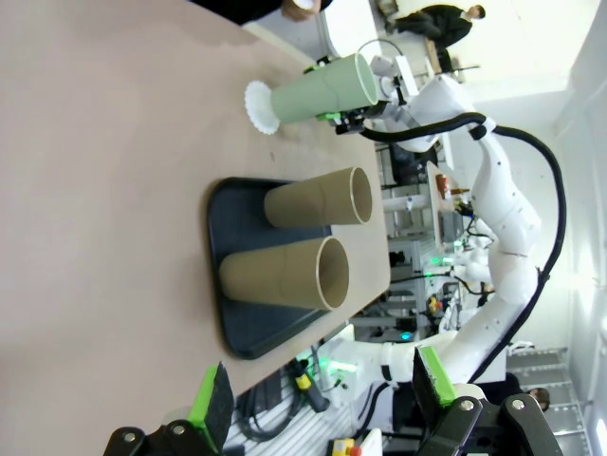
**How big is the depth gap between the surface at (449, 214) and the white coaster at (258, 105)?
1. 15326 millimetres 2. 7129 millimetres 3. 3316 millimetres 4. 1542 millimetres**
4

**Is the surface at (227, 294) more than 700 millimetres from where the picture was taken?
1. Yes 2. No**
2

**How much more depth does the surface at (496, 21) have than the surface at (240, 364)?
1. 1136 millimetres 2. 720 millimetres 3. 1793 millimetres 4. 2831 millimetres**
4

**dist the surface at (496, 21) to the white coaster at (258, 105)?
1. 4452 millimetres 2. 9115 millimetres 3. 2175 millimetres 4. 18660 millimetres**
1

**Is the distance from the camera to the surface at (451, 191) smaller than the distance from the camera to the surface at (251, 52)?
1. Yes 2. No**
2

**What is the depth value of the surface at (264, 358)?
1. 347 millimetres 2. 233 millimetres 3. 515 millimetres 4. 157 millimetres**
3

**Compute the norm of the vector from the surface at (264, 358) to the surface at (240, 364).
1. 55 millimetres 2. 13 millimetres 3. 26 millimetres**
1

